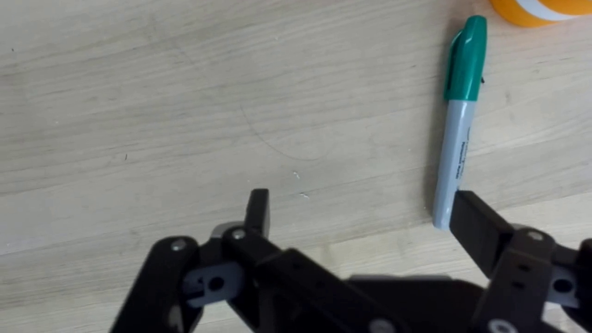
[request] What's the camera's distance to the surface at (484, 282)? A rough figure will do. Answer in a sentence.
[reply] The camera is 26 cm from the surface at (484, 282).
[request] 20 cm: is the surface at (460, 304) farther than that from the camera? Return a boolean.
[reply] false
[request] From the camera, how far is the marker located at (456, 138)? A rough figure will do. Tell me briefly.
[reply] Depth: 22 cm.
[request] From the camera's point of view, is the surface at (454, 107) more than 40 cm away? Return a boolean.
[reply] false
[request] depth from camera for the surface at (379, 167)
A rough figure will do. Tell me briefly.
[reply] Roughly 24 cm from the viewpoint.
